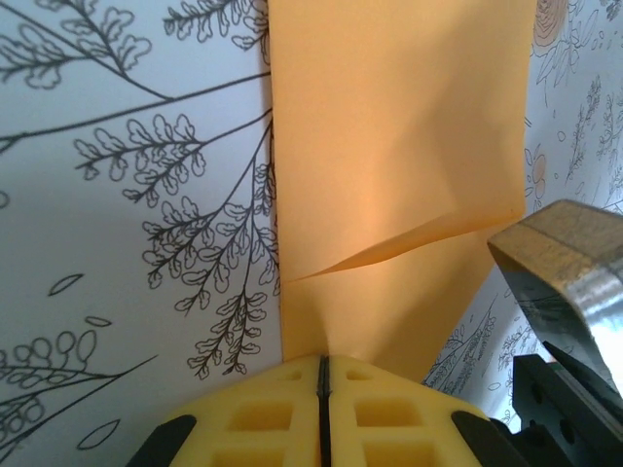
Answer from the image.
| range to the point at (370, 45) | 3.3 inches |
| measured depth of the paper at (399, 146) | 3.8 inches |
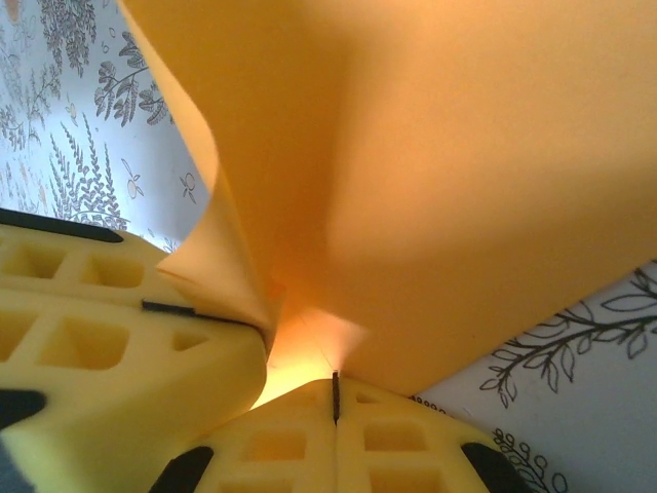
| range to the paper at (442, 185) | 2.5 inches |
| measured depth of the point at (211, 391) | 2.6 inches |
